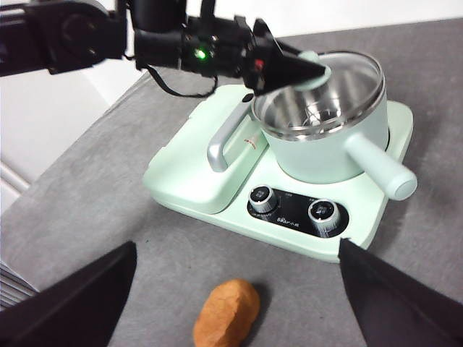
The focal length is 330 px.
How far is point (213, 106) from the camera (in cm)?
57.6
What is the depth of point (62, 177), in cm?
79.9
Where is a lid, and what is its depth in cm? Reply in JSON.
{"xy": [299, 121], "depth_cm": 41.2}
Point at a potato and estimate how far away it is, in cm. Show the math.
Location: (228, 312)
Edges: (203, 305), (249, 328)
Apparent size = sqrt((249 - 203)^2 + (328 - 305)^2) = 51 px
True size ≈ 5.9 cm
Depth = focal length * true size / apparent size = 330 * 5.9 / 51 = 38.2 cm
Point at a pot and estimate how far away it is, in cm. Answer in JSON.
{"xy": [325, 129], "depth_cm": 34.8}
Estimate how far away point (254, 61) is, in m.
0.33
